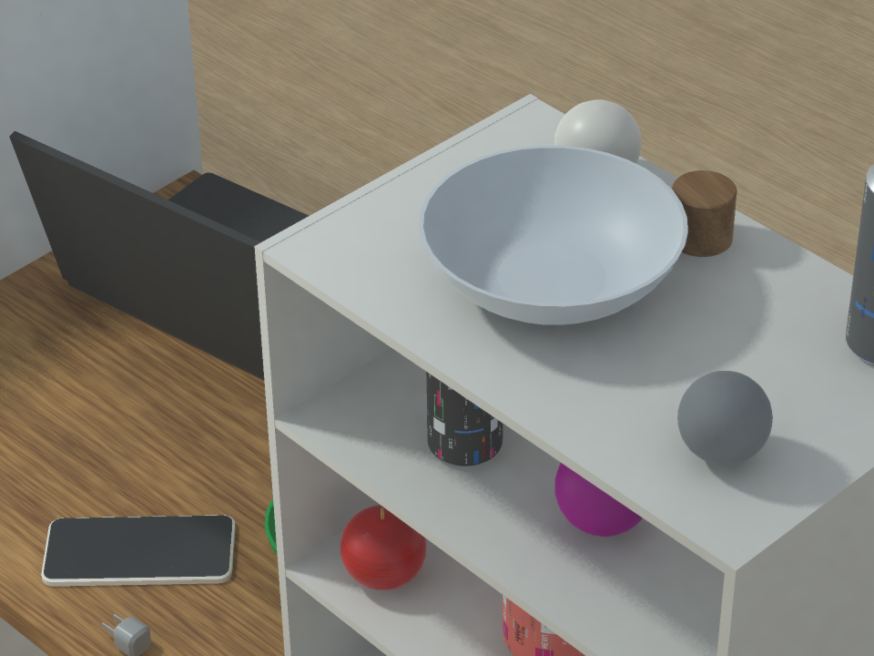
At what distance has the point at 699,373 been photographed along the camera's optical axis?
1.498m

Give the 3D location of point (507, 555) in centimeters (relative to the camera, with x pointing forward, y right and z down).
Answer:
(158.6, 4.7, 15.2)

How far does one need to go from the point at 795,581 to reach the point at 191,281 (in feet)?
2.857

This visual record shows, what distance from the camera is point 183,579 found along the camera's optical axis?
78.61 inches

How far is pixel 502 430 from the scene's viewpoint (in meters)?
1.656

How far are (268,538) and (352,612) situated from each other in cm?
23.4

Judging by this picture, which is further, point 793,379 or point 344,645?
point 344,645

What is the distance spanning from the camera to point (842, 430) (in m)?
1.454

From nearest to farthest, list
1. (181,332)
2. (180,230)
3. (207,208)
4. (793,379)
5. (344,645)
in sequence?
1. (793,379)
2. (344,645)
3. (180,230)
4. (181,332)
5. (207,208)

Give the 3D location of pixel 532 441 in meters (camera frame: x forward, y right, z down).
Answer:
(1.459, 0.059, 0.070)

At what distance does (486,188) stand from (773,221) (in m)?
2.108

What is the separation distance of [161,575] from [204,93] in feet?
6.695

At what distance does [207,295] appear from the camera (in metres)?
2.152

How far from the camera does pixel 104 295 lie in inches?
89.94

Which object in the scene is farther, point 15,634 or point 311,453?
point 15,634

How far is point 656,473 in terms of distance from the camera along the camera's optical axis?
1.426 meters

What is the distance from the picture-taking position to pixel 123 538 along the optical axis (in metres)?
2.034
